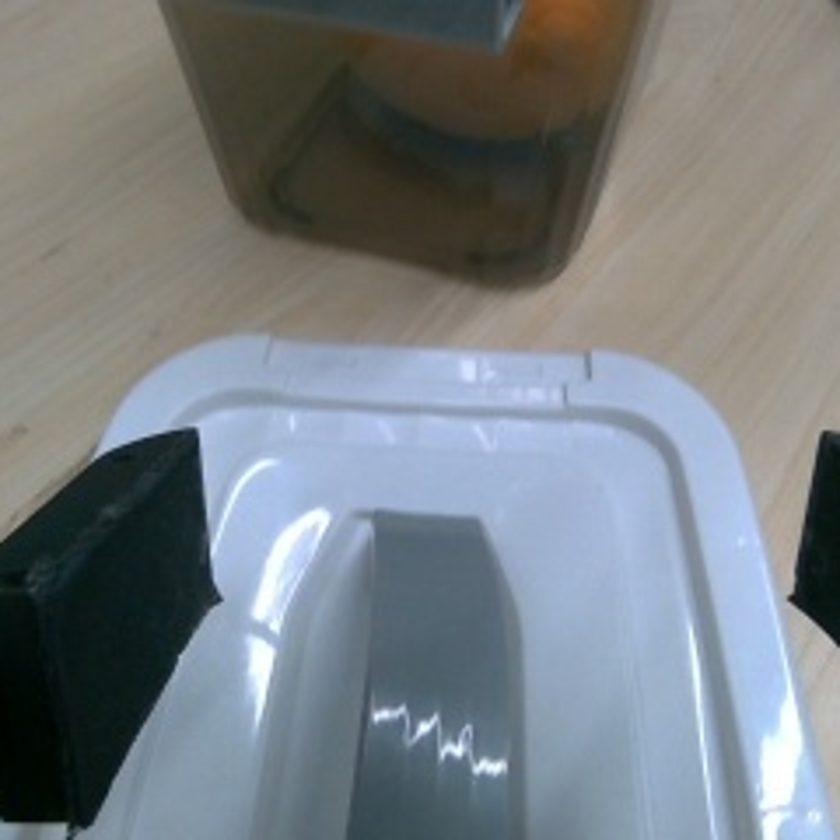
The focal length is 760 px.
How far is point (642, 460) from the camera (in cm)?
19.8
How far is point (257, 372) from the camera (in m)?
0.22
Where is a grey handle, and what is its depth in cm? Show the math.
Pixel: (439, 673)
Endpoints: (365, 675), (519, 675)
Size in pixels = 519 - 365 = 154 px
True size: about 2.7 cm
Depth = focal length * true size / size in pixels = 760 * 2.7 / 154 = 13.3 cm
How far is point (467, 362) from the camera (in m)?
0.22
